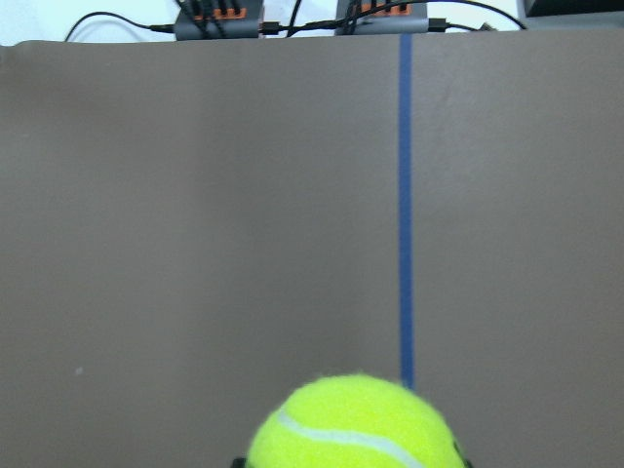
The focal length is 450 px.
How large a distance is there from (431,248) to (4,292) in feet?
1.22

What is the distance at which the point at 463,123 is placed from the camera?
365mm

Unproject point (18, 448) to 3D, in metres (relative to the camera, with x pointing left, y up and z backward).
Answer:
(0.248, -0.183, -0.376)

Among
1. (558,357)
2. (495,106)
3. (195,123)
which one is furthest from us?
(195,123)

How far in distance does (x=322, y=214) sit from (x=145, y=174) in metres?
0.16

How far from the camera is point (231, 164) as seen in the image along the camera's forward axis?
0.39 meters

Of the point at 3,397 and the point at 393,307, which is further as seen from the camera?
the point at 3,397

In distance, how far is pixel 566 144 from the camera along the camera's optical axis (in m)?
0.35

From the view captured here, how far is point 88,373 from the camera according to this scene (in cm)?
37.6

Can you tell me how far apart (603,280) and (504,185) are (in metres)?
0.10

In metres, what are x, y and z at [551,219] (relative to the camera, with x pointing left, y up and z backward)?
(-0.184, 0.010, -0.346)

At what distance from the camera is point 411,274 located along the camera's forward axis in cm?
35.4

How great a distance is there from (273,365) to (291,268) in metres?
0.08

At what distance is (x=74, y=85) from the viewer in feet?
1.36

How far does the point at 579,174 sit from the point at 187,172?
318mm

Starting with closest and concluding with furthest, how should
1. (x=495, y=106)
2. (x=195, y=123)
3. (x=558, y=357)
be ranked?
(x=558, y=357)
(x=495, y=106)
(x=195, y=123)

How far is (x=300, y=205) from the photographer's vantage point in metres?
0.37

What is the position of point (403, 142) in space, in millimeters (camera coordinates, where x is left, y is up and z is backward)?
(-75, 74, -369)

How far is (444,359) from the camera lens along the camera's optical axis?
0.34m

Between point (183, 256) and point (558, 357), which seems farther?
point (183, 256)

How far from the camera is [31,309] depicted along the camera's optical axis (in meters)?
0.39

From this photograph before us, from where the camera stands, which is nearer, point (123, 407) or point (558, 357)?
point (558, 357)

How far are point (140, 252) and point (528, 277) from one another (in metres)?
0.32
